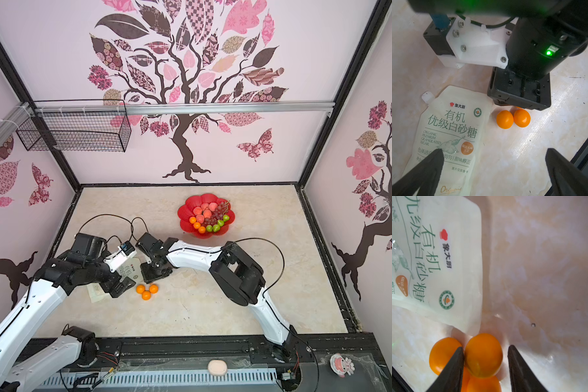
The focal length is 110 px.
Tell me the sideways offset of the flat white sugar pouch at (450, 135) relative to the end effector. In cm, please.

Left: 8.7 cm

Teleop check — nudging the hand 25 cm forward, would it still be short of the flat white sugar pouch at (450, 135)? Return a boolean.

False

